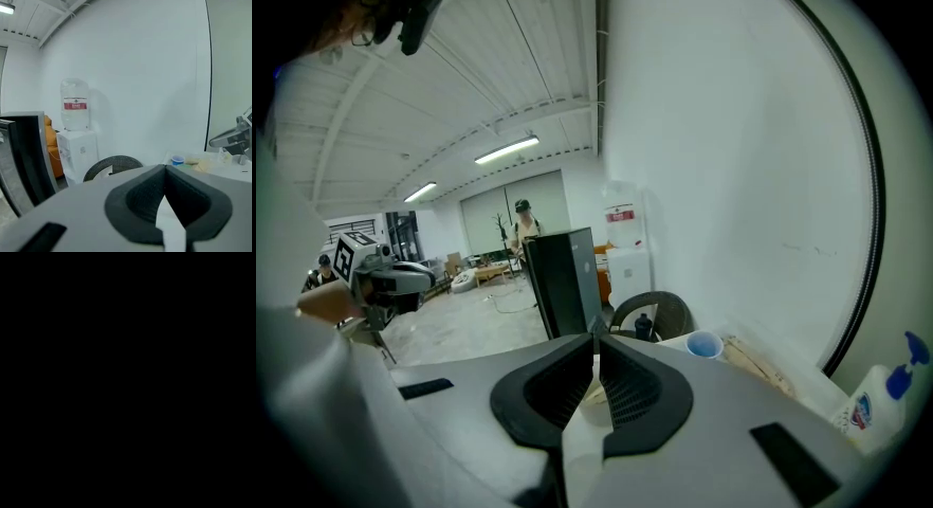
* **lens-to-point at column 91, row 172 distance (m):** 0.892
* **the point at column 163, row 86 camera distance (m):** 0.641
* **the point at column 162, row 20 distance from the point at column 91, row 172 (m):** 1.349
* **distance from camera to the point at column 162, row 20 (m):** 0.554
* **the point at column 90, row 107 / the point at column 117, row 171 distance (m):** 0.676
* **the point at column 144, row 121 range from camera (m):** 0.769
